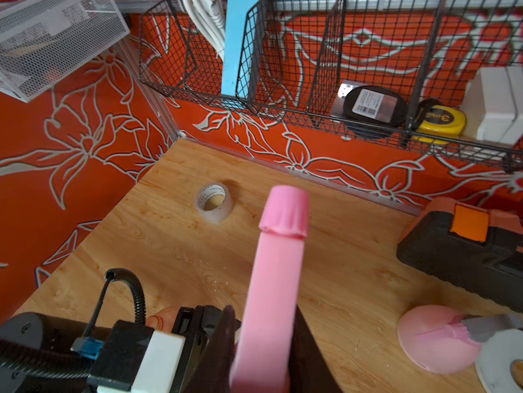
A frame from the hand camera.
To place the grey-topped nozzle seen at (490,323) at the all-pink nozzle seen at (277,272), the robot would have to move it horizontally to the left in the image.
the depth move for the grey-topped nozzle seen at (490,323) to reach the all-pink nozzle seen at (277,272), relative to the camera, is closer
